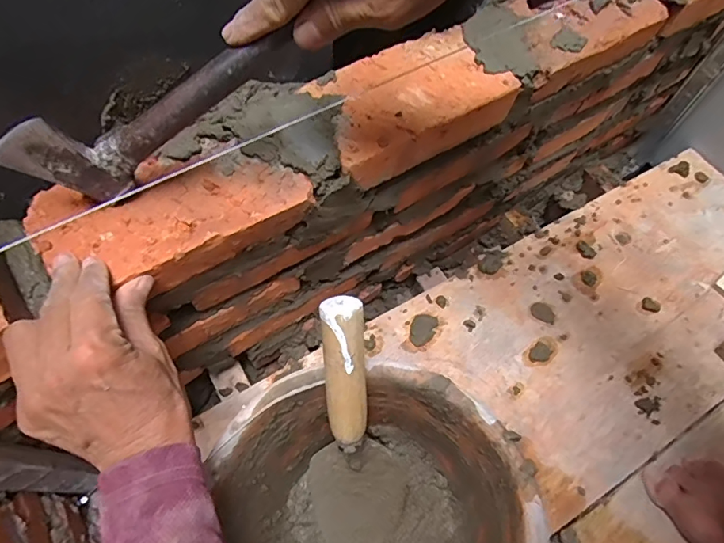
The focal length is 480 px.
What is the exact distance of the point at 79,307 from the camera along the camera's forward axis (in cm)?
27.5

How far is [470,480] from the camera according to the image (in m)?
0.424

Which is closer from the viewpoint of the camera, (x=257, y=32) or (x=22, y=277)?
(x=257, y=32)

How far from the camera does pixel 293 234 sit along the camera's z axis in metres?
0.407

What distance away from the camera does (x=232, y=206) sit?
0.351 m

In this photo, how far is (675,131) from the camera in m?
0.775

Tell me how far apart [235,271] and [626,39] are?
444 millimetres

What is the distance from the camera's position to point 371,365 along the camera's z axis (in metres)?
0.407

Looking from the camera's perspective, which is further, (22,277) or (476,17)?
(476,17)

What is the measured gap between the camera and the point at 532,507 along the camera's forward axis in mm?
349

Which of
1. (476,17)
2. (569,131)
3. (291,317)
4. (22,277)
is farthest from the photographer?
(569,131)

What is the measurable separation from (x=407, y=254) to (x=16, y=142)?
1.402ft

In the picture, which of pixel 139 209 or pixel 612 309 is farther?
pixel 612 309

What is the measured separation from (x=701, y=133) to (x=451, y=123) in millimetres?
595

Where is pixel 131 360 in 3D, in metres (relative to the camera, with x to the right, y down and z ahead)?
(-0.133, 0.051, 0.274)

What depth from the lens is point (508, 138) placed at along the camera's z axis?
0.508 meters

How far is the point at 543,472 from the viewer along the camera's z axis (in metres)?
0.529

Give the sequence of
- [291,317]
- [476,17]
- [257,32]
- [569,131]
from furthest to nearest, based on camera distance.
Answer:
[569,131], [291,317], [476,17], [257,32]

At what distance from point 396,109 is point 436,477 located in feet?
1.138

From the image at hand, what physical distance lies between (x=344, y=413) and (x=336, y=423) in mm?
13

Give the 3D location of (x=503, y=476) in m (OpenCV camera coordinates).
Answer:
(0.112, 0.163, 0.377)

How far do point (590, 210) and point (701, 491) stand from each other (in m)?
0.377

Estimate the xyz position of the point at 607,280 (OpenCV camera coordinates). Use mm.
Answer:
(332, 12, 644)
